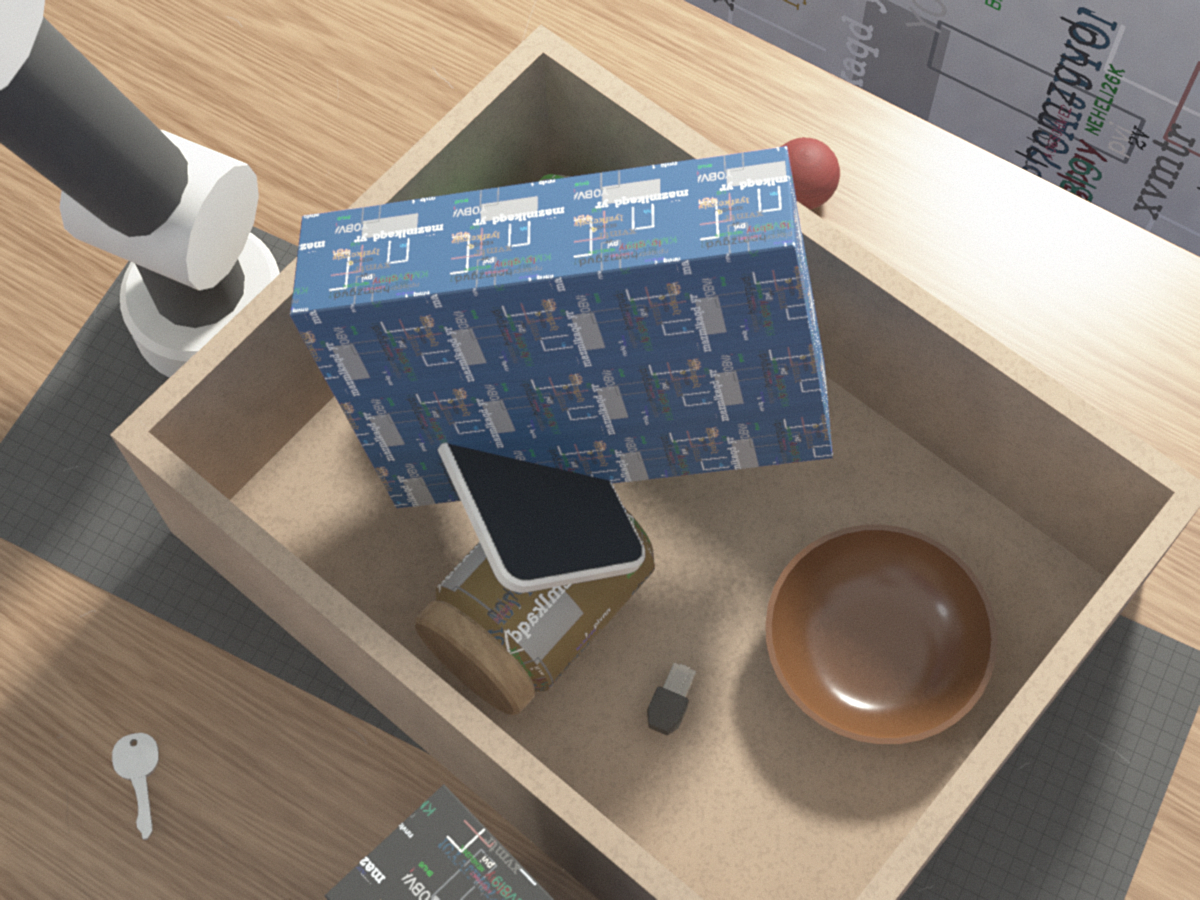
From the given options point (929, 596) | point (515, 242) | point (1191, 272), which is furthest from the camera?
point (1191, 272)

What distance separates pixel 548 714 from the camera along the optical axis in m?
0.897

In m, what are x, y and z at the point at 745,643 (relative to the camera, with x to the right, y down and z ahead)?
(0.073, 0.097, 0.911)

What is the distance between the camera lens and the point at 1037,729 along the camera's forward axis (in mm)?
893

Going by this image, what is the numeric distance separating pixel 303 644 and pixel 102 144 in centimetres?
27.7

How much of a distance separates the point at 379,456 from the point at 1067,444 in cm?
32.0

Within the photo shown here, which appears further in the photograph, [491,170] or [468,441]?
[491,170]

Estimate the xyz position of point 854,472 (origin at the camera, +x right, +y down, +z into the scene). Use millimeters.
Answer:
(133, 12, 948)

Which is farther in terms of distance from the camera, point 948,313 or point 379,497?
point 379,497

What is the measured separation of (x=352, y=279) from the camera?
0.763 meters

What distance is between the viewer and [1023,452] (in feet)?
2.899

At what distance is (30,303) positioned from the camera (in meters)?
1.003

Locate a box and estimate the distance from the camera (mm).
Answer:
(573,324), 765 mm

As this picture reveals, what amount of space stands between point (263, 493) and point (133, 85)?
0.913ft

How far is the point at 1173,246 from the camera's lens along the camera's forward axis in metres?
1.005

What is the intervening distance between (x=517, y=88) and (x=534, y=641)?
0.282 metres

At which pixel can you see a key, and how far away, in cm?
[138,772], 88.9 cm

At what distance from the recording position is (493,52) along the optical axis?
106.7cm

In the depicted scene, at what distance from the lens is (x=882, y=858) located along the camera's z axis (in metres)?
0.866
